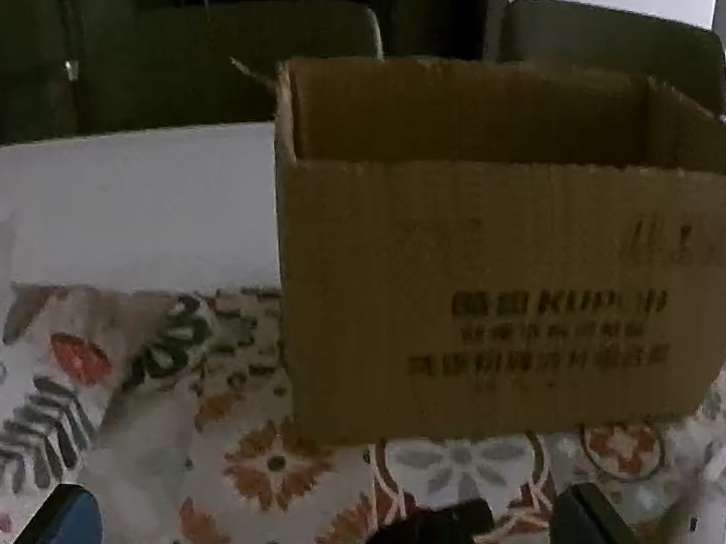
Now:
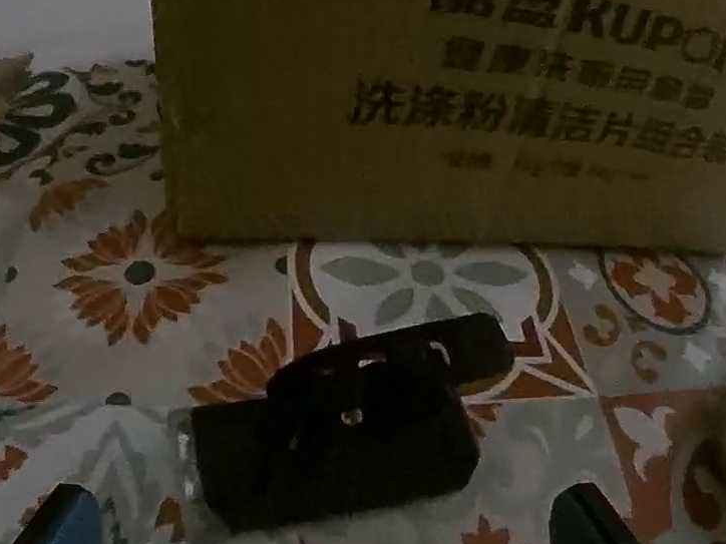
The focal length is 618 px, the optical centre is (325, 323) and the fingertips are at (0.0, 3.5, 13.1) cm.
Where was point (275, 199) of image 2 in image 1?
[363, 423]
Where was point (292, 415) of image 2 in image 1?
out of view
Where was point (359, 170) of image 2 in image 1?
[414, 401]
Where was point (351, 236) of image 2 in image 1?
[412, 435]
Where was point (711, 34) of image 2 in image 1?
[637, 292]
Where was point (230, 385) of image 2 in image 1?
[340, 536]
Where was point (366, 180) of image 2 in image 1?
[419, 406]
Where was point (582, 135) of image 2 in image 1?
[554, 366]
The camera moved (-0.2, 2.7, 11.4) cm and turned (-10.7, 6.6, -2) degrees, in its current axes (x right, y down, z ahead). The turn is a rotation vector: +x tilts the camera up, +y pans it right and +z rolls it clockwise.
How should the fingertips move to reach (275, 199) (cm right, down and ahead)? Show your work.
In image 1: (363, 423)
Lens distortion: small
Corrected for the turn = (363, 423) rotated by (10.7, -6.6, 2) degrees = (290, 307)
Shift in y = 307 - 199 = 108 px
Pixels from centre = 307 - 323 = -16 px
Depth = (focal length * move down - pixels from centre * move ahead) / shift = (618 * 2.7 - (-16) * 11.4) / 108 = (1668.6 - (-182.4)) / 108 = 1851 / 108 = 17.1 cm
Right of the camera = (x - centre x) * depth / focal length = (275 - 325) * 17.1 / 618 = -1.4 cm
Down from the camera = (y - centre y) * depth / focal length = (199 - 323) * 17.1 / 618 = -3.4 cm
From the fingertips = (right, down, depth) - fingertips = (-1.4, -3.4, 17.1) - (0.0, 3.5, 13.1) = (-1.4, -6.9, 4.0) cm
Between the fingers? no
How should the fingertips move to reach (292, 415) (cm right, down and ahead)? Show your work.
In image 1: out of view, so can't triangulate
Depth by eye: about 12.9 cm
Right of the camera = (x - centre x) * depth / focal length = (292 - 325) * 12.9 / 618 = -0.7 cm
Down from the camera = (y - centre y) * depth / focal length = (415 - 323) * 12.9 / 618 = 1.9 cm
From the fingertips = (right, down, depth) - fingertips = (-0.7, 1.9, 12.9) - (0.0, 3.5, 13.1) = (-0.7, -1.6, -0.2) cm
Between the fingers? maybe
